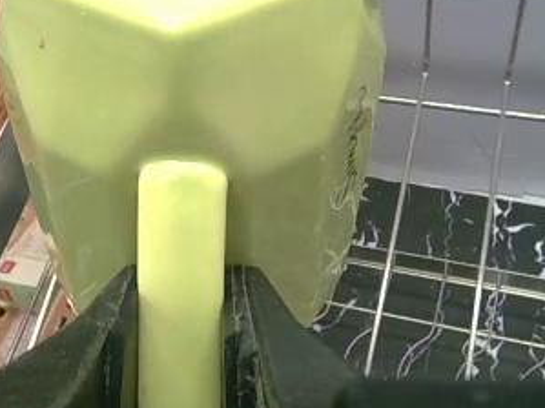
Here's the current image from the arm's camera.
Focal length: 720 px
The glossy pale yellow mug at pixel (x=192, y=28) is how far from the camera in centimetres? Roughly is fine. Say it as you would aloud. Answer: eleven centimetres
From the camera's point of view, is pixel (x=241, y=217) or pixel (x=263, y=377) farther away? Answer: pixel (x=241, y=217)
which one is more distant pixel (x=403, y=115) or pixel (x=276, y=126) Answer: pixel (x=403, y=115)
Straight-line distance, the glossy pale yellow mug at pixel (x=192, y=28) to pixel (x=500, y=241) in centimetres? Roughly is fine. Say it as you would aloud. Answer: fifty-three centimetres
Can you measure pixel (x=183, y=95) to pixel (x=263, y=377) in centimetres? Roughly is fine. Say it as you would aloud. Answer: five centimetres
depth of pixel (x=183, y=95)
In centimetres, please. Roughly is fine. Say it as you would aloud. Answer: eleven centimetres
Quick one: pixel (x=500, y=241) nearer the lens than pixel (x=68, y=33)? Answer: no
